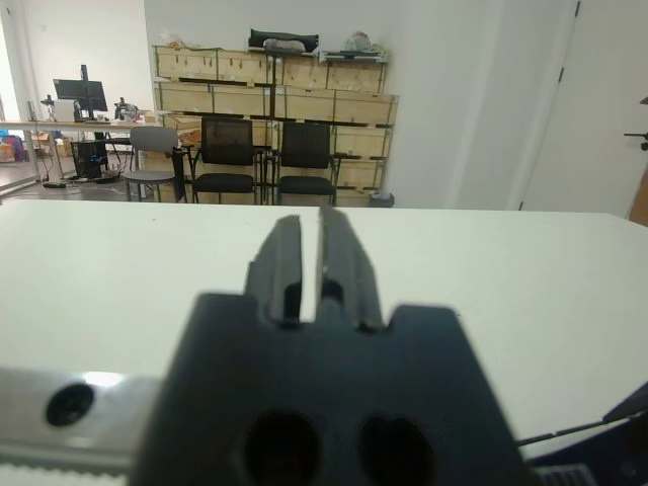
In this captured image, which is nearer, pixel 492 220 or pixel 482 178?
pixel 492 220

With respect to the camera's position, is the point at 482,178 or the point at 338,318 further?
the point at 482,178

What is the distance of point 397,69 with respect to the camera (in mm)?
2632

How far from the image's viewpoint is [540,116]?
6.969ft

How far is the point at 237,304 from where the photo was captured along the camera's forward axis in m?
0.060

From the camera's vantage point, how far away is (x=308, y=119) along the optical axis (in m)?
2.850

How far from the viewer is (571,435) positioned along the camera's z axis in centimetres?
19.4

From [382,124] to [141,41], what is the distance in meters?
3.218

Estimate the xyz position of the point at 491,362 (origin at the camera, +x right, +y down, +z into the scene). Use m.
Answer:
(0.164, 0.105, 0.263)

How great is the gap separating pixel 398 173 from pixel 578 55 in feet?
4.638

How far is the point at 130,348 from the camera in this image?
0.260 metres

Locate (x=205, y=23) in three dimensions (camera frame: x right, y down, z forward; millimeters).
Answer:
(-927, -2024, 2721)

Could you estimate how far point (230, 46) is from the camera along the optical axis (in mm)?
2769

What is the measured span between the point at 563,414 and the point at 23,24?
595.8 centimetres

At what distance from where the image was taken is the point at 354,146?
9.399 feet

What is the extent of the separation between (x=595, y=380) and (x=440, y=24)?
9.107 ft

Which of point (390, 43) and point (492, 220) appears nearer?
point (492, 220)

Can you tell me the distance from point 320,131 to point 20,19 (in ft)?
14.342

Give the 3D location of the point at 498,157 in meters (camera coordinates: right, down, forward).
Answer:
(1.482, -0.672, 2.297)

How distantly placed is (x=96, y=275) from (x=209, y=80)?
116.19 inches

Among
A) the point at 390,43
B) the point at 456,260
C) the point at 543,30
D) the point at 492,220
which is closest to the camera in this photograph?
the point at 456,260

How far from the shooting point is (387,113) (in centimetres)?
273.2

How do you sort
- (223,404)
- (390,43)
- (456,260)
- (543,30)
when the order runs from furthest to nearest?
(390,43), (543,30), (456,260), (223,404)
